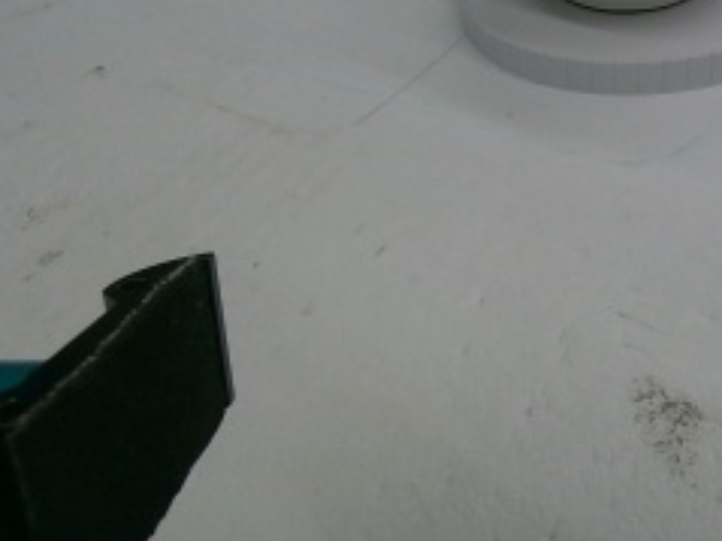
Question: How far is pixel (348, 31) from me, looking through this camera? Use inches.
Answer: 13.6 inches

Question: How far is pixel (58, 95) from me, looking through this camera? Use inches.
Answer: 14.0 inches

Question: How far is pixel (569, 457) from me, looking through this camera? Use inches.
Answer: 6.4 inches

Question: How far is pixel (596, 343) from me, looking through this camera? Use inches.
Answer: 7.2 inches

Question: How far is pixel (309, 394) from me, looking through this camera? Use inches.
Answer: 7.7 inches

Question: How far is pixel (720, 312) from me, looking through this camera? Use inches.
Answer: 7.0 inches

